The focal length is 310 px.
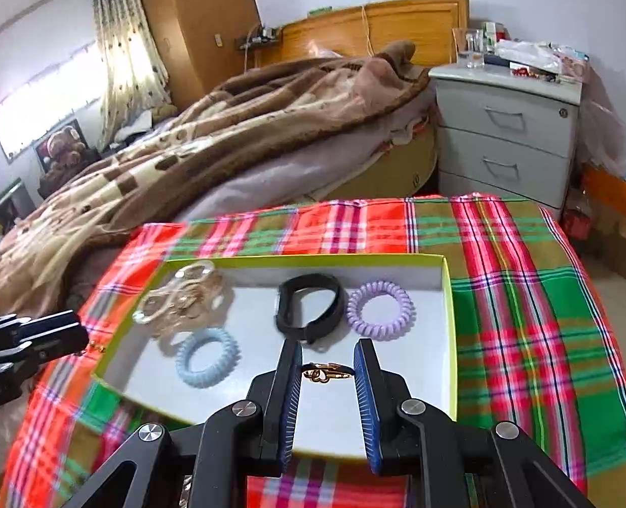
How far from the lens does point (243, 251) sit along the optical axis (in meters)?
0.334

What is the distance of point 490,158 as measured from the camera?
0.697 meters

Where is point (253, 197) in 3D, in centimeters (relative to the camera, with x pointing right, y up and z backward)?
(-11.3, 10.8, -58.2)

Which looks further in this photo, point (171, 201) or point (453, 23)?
point (453, 23)

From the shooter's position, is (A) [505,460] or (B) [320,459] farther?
(B) [320,459]

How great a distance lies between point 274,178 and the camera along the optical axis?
587 mm

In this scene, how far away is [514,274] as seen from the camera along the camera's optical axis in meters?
0.225

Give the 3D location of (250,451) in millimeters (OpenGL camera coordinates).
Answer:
(-15, -45, -59)

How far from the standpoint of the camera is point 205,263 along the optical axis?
28.7 cm

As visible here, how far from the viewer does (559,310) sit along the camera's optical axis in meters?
0.185

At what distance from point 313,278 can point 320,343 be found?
0.195 feet

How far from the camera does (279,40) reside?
1541mm

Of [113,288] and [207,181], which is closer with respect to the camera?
[113,288]

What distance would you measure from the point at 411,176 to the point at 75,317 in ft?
2.720

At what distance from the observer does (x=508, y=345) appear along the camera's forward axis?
18.2cm

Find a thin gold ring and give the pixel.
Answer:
[327,372]

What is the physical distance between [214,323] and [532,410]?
26.2 centimetres

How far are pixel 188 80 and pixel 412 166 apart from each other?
5.737ft
